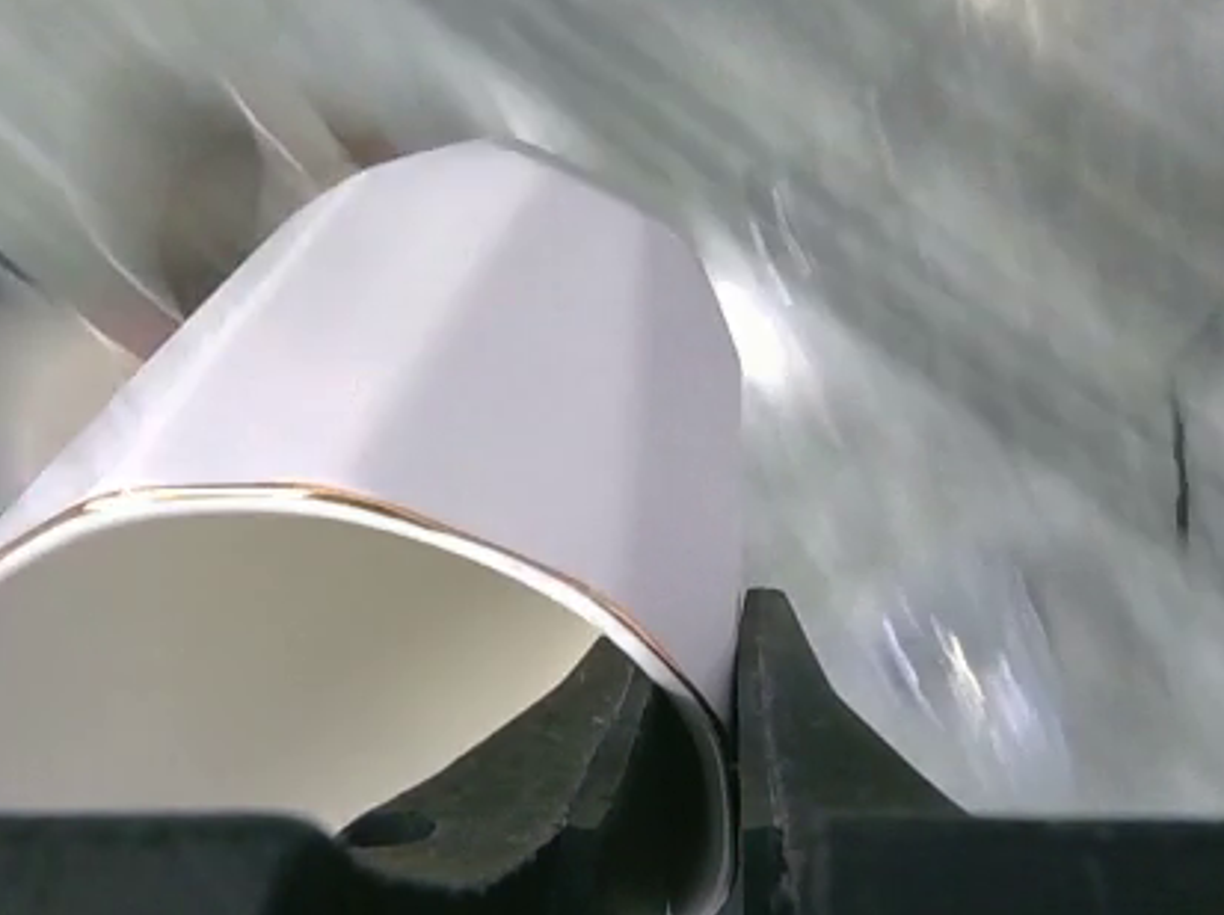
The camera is 403 millimetres above the countertop.
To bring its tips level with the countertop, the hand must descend 270 millimetres.
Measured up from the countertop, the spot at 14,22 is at 0 millimetres.
